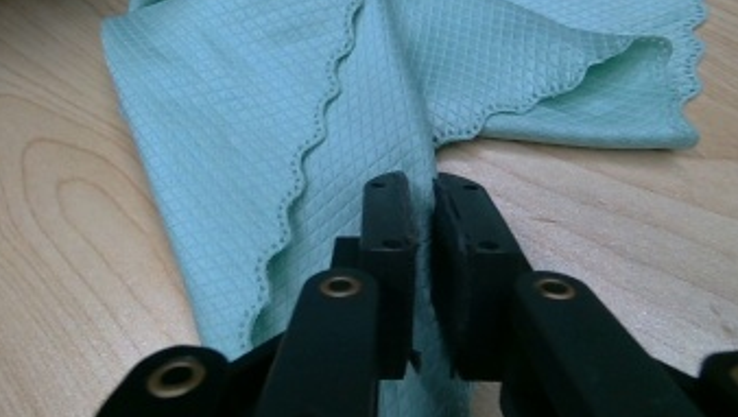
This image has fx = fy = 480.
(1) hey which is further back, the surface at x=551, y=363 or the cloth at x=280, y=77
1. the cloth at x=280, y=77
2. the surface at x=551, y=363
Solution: 1.
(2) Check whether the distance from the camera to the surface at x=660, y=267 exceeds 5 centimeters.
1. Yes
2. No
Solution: 1.
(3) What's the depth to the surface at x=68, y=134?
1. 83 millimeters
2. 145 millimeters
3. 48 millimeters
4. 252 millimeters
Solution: 2.
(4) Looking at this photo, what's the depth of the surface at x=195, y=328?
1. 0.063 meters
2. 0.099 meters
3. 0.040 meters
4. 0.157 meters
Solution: 2.
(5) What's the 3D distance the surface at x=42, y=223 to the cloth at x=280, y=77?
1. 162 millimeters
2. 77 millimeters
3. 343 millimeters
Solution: 2.
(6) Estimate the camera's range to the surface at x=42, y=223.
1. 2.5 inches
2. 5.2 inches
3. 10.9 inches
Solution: 2.
